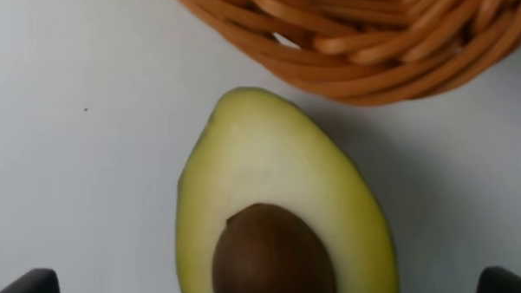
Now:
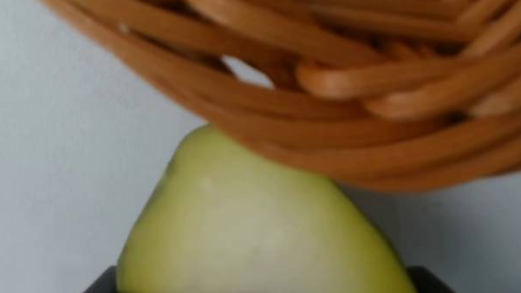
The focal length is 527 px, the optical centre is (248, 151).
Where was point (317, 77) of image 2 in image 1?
[323, 43]
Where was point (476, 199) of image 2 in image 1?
[459, 149]
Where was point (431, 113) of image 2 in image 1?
[381, 59]
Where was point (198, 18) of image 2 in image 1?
[262, 13]
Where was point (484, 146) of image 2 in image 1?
[410, 78]
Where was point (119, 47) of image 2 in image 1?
[223, 28]
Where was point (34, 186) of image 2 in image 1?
[141, 138]
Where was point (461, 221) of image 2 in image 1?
[449, 165]
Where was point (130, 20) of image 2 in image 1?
[229, 15]
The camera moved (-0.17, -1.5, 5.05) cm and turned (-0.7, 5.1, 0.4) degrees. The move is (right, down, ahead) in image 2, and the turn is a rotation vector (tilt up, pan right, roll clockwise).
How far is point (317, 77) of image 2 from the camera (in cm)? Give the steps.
Match in image 1: (323, 43)
Lens distortion: small
With the camera's turn undone = (323, 43) rotated by (0.7, -5.1, -0.4) degrees = (275, 37)
Parallax in x = 275 − 317 = -42 px
Pixels from centre = 275 − 248 = 27 px
Depth = (focal length × move right − pixels from centre × move ahead) / parallax = (527 × (-0.17) − 27 × 5.05) / (-42) = (-89.59 − 136.35) / (-42) = -225.94 / (-42) = 5.4 cm
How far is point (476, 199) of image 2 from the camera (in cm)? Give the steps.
Match in image 1: (459, 149)
Lens distortion: small
With the camera's turn undone = (459, 149) rotated by (0.7, -5.1, -0.4) degrees = (406, 141)
Parallax in x = 406 − 476 = -70 px
Pixels from centre = 406 − 248 = 158 px
Depth = (focal length × move right − pixels from centre × move ahead) / parallax = (527 × (-0.17) − 158 × 5.05) / (-70) = (-89.59 − 797.9) / (-70) = -887.49 / (-70) = 12.7 cm
